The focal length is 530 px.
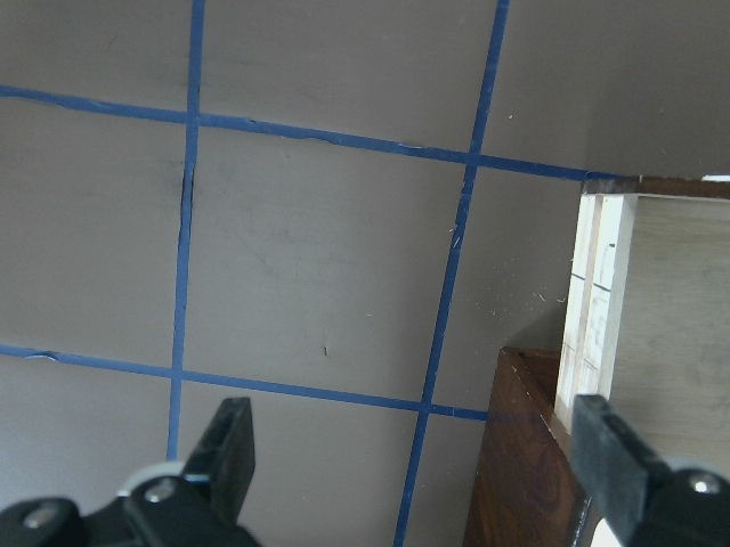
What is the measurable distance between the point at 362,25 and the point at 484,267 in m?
0.23

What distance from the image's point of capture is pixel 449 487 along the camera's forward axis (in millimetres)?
531

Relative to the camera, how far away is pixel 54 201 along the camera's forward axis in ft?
1.52

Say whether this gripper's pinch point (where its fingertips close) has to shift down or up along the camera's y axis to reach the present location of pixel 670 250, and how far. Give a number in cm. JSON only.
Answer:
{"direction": "up", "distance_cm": 5.3}

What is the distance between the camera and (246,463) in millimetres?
136

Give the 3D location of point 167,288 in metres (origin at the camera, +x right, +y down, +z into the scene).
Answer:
(-0.187, 0.015, 0.483)

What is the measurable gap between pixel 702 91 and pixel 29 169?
1.871 ft

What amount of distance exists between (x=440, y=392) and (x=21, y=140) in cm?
43.1

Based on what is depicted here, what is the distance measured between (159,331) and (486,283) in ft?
0.99

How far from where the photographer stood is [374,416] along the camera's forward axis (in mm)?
512

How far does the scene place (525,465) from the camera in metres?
0.40

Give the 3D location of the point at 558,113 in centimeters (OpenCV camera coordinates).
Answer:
(15.3, -13.2, 44.3)

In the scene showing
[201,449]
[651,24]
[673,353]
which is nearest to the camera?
[201,449]

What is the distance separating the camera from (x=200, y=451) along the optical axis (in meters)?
0.11

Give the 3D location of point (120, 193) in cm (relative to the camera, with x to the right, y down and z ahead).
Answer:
(-22.0, -6.8, 46.2)

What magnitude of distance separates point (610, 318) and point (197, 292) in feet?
1.13

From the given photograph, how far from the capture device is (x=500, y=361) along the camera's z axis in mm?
487

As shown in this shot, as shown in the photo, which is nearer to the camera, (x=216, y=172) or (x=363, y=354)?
(x=216, y=172)

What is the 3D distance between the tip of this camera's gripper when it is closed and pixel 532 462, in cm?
26.6

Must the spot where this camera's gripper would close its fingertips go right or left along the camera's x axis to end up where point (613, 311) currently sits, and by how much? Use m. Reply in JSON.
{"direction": "right", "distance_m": 0.129}

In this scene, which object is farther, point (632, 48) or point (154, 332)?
point (154, 332)

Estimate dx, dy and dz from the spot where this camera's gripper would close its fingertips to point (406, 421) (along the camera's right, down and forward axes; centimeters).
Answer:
(2.0, 10.5, 35.4)

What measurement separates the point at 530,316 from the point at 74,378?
0.43m

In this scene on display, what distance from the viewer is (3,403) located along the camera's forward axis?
0.51 meters

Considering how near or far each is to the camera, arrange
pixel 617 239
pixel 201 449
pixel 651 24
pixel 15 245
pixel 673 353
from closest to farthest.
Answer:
pixel 201 449 → pixel 617 239 → pixel 673 353 → pixel 651 24 → pixel 15 245

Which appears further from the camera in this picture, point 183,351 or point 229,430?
point 183,351

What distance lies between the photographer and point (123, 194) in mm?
462
